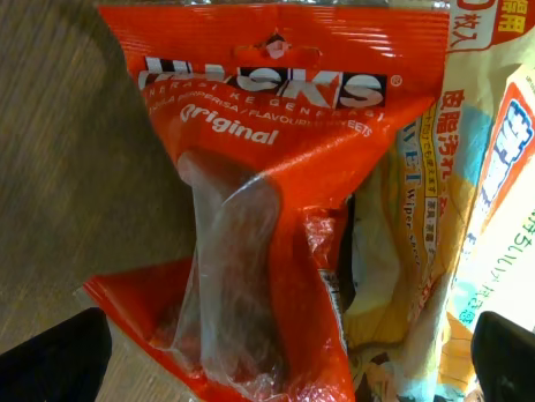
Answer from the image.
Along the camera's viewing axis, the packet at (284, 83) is 0.12 meters out.
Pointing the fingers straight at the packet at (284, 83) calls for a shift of 0.00 meters left and 0.05 meters up.
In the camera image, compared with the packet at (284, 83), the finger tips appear lower.
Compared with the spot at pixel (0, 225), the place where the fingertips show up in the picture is lower.
